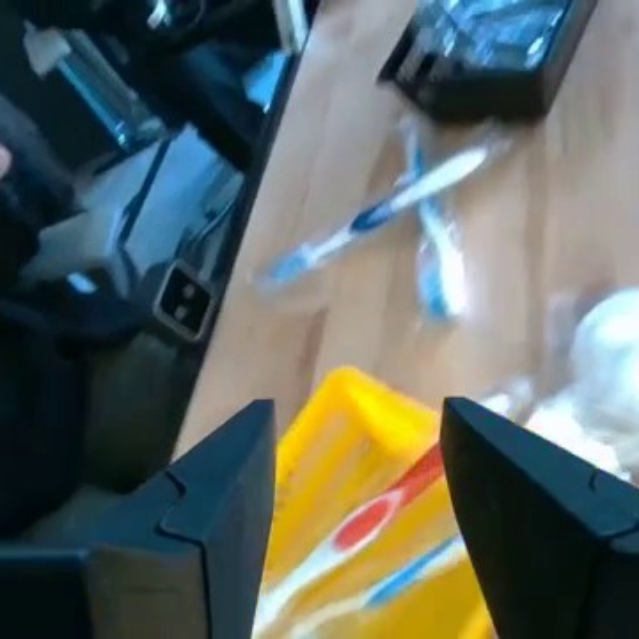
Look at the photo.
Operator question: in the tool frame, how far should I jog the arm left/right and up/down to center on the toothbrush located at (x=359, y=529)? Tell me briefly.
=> The gripper should go 1cm right and 10cm down.
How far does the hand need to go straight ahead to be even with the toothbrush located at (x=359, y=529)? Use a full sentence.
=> The along-axis distance from the fingertips to the toothbrush located at (x=359, y=529) works out to 9cm.
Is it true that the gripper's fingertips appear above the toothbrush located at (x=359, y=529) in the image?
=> Yes.
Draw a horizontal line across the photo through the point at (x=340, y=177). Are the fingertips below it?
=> Yes.
